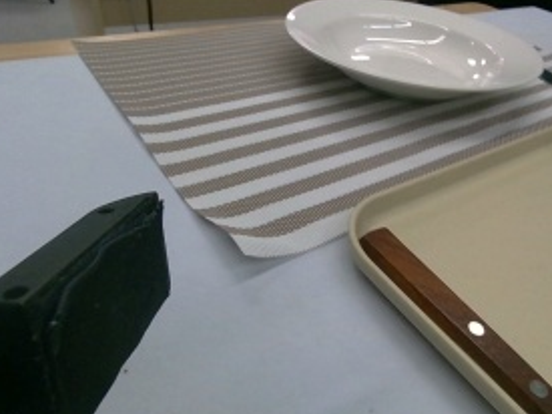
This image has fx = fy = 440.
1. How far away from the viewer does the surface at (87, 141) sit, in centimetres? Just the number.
26.6
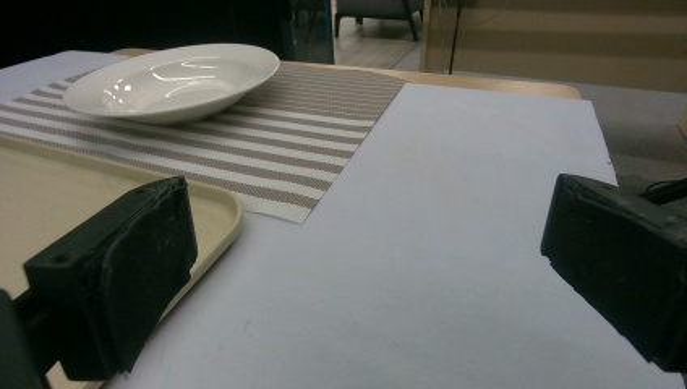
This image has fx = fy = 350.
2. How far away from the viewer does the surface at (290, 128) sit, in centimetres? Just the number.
33.3
